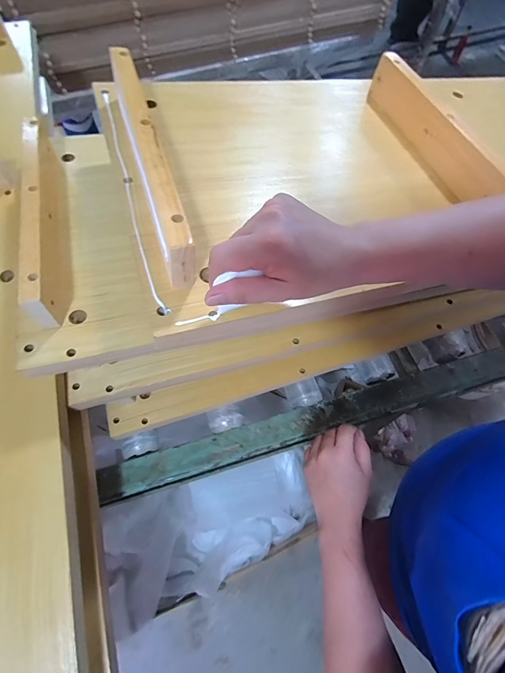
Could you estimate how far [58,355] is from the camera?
1.184ft

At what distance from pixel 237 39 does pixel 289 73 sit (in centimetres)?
29.3

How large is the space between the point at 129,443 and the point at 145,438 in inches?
1.05

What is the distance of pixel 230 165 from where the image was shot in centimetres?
40.7

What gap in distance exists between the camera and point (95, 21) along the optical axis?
2.829 ft

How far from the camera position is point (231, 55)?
104.5cm

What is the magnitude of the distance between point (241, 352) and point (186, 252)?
0.244m

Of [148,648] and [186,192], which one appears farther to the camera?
[148,648]

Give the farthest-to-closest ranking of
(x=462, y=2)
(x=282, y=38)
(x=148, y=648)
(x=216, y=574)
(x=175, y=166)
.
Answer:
(x=462, y=2)
(x=282, y=38)
(x=148, y=648)
(x=216, y=574)
(x=175, y=166)

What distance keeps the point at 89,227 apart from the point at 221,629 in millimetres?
1191

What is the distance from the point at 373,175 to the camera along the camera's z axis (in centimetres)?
43.5

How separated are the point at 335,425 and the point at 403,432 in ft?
2.709

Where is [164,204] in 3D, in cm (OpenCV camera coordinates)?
(-7.4, -11.1, 27.9)

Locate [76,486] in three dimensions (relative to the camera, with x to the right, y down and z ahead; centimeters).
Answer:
(-21.4, 18.2, 40.2)

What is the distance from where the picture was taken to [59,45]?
87.0 cm

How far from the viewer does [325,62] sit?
211.1cm

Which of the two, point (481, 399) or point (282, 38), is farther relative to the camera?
point (481, 399)

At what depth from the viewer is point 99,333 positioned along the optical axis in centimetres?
37.9

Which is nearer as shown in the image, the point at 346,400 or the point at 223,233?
the point at 223,233

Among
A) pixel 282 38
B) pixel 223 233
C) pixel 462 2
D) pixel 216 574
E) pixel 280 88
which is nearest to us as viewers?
pixel 223 233

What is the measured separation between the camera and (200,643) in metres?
1.001

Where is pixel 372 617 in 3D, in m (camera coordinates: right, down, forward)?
(0.119, 0.278, 0.328)

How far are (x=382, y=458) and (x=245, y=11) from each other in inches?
58.88
